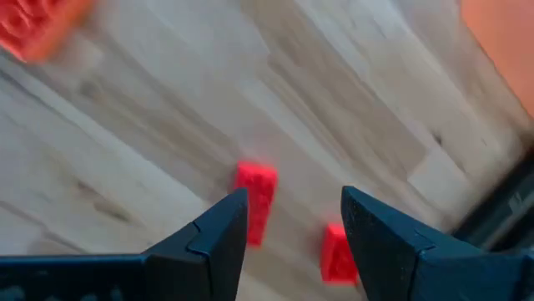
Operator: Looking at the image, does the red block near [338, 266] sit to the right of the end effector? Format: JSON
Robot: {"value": true}
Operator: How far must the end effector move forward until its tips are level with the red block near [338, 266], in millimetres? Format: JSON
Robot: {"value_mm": 97}
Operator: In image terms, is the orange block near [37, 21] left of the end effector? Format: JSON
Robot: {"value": true}
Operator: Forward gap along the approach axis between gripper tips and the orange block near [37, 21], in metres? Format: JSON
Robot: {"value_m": 0.083}
